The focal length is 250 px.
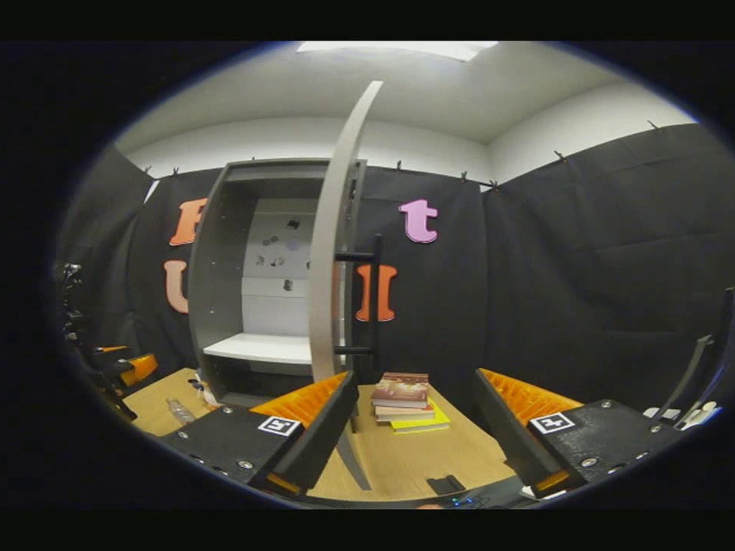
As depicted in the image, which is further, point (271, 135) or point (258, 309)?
point (271, 135)

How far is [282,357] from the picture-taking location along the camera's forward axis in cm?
55.9

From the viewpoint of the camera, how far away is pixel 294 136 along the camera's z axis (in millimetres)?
1723

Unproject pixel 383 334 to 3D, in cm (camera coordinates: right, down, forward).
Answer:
(6.6, 30.8, 108.1)

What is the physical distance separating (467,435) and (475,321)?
0.736 metres

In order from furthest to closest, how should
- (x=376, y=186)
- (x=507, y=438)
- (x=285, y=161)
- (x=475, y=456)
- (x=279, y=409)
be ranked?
(x=376, y=186), (x=285, y=161), (x=475, y=456), (x=279, y=409), (x=507, y=438)

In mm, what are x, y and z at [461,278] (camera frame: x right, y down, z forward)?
(471, 14, 1155)

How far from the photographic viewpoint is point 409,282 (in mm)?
1124

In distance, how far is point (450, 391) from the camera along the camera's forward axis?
1063 mm

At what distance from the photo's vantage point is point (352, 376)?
0.146 metres

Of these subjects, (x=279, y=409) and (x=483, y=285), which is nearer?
(x=279, y=409)

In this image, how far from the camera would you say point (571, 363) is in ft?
2.168

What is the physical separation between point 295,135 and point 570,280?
2268 mm

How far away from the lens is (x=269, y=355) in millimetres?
571

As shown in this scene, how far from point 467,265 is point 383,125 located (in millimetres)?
1918

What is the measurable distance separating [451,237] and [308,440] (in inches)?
49.02

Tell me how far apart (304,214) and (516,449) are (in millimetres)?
957

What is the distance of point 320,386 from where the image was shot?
0.124 m

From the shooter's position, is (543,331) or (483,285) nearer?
(543,331)

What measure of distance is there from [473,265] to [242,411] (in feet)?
4.129

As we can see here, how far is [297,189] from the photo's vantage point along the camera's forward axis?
757mm

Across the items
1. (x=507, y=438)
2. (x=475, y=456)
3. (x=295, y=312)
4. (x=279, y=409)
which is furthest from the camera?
(x=295, y=312)

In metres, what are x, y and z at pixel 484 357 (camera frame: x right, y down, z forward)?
(0.609, 0.501, 1.118)
